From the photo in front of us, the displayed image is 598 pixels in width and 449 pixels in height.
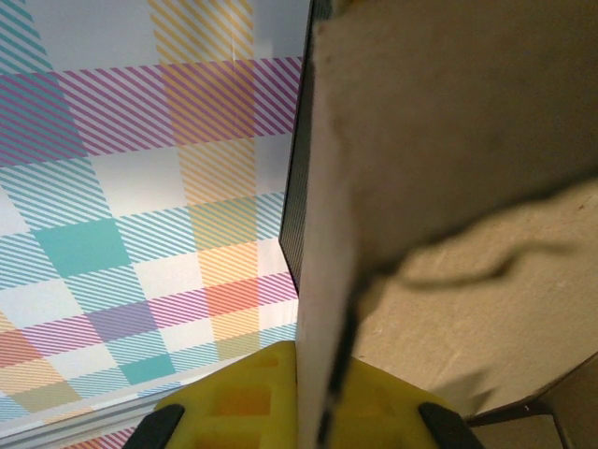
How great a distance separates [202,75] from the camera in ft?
1.161

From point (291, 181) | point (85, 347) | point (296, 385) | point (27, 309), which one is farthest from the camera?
point (85, 347)

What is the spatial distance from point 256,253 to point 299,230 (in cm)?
22.6

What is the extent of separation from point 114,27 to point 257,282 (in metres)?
0.415

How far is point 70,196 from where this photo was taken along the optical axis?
401 mm

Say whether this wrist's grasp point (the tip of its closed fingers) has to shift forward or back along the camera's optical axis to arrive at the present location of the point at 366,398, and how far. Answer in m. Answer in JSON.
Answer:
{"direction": "back", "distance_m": 0.024}

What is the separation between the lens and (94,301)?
0.526 metres

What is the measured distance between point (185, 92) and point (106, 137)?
3.68 inches

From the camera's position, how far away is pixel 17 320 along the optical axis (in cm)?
50.4

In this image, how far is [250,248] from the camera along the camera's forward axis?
54.9 centimetres

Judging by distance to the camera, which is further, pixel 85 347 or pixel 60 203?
pixel 85 347

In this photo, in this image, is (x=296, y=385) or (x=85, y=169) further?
(x=85, y=169)

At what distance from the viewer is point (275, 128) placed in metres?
0.419

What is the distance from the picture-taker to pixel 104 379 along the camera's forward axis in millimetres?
677

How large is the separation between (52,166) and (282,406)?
402 millimetres

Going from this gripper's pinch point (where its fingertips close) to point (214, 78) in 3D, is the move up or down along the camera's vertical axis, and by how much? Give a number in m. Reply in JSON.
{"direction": "up", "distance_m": 0.180}

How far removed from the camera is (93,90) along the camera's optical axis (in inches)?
13.12

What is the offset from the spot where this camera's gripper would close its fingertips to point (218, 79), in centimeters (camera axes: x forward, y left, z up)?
(26.9, 7.7, 17.9)

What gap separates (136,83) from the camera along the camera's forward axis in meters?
0.341

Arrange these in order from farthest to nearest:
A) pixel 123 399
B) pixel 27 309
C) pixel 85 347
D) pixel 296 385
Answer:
pixel 123 399 → pixel 85 347 → pixel 27 309 → pixel 296 385

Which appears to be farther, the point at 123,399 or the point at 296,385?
the point at 123,399

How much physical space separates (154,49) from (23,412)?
2.347 ft

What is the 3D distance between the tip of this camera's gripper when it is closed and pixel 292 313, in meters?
0.641

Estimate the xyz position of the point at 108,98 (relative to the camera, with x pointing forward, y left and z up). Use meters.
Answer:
(0.342, 0.175, 0.119)

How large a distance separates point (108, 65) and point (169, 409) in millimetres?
344

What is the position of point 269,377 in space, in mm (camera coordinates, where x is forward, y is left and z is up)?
(74, 5, -30)

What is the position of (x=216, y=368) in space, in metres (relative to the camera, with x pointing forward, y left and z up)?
(0.781, 0.167, -0.303)
